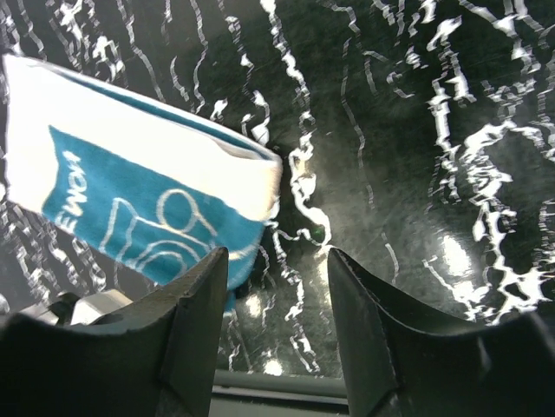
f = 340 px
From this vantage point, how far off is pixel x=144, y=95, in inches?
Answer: 13.4
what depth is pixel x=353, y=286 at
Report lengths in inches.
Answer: 3.9
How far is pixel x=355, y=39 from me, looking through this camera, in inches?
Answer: 9.9
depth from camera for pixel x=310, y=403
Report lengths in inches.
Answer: 14.6
